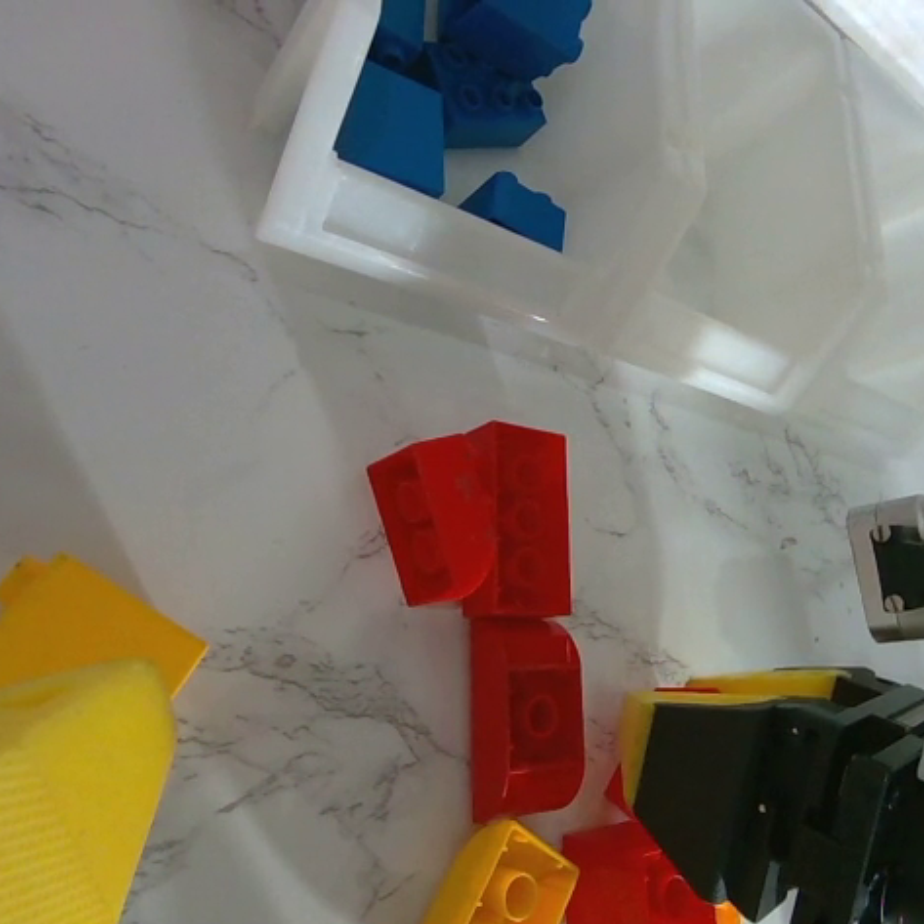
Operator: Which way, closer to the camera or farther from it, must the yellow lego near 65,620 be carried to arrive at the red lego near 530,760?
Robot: farther
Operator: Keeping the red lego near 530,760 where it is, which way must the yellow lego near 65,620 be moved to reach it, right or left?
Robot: right
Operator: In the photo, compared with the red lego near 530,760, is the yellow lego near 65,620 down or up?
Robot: up
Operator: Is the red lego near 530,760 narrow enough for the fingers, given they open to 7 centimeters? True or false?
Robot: true
